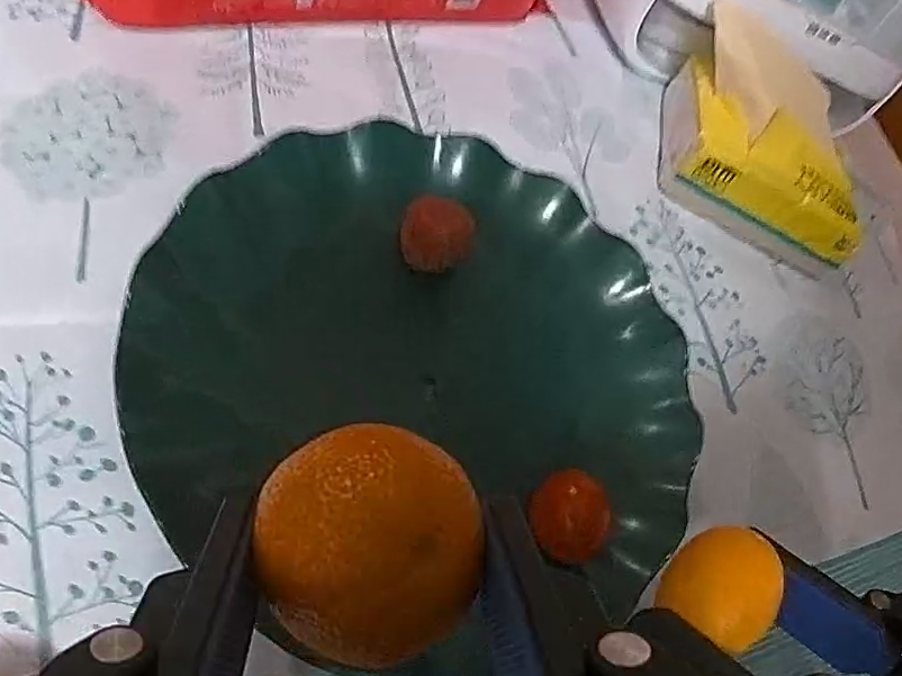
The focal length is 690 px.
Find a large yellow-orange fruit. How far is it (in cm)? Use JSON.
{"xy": [366, 537], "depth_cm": 9.6}
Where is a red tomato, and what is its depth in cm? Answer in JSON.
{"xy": [573, 516], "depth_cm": 24.1}
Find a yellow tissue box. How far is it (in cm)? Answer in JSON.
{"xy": [785, 181], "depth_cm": 33.6}
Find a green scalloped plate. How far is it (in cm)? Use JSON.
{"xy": [279, 318], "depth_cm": 27.8}
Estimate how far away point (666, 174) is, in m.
0.367
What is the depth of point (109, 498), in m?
0.236
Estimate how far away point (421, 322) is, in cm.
29.1
